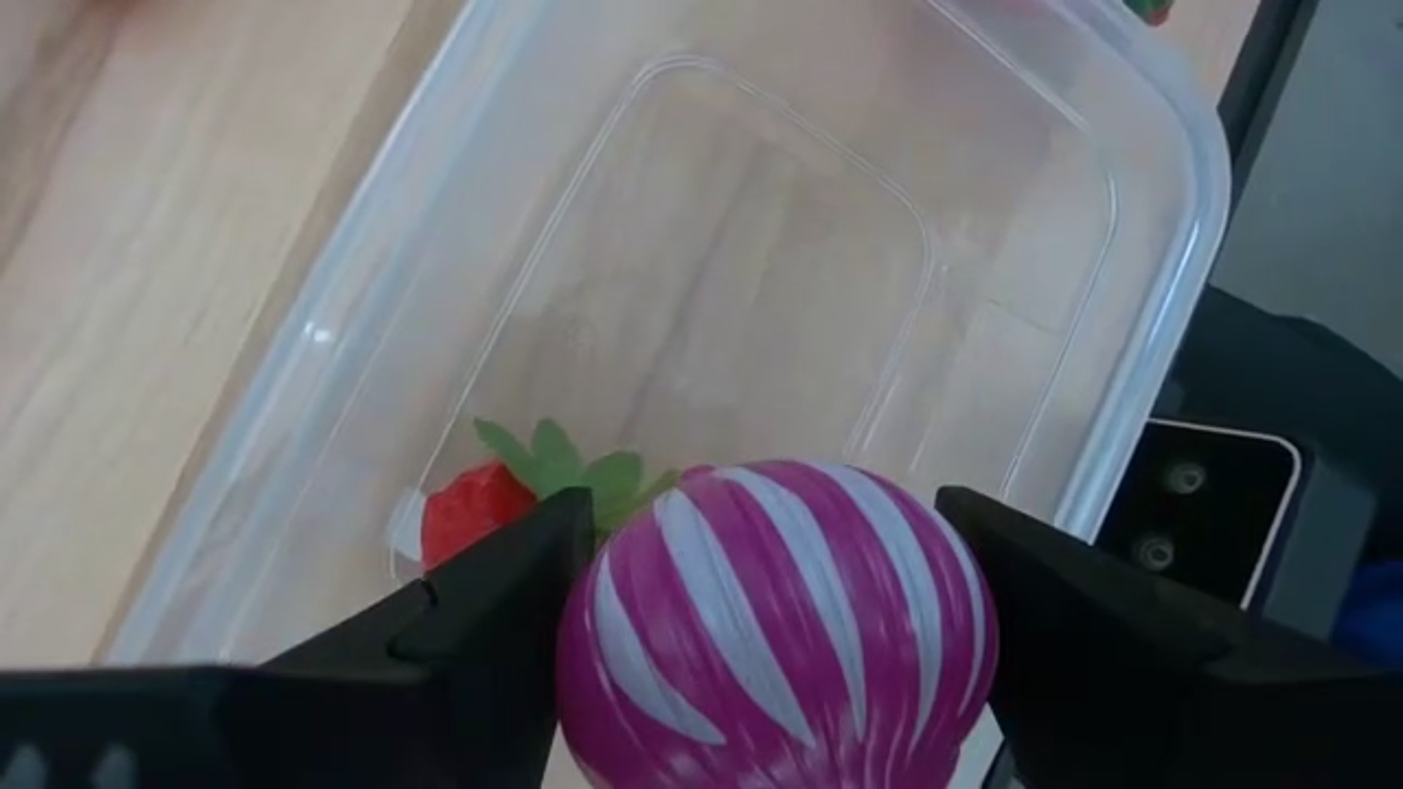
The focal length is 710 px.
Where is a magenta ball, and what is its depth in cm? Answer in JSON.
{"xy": [777, 658], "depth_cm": 6.8}
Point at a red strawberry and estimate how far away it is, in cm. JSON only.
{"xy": [461, 522], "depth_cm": 12.8}
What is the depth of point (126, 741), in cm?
3.5
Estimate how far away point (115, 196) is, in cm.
12.2
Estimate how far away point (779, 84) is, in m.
0.155
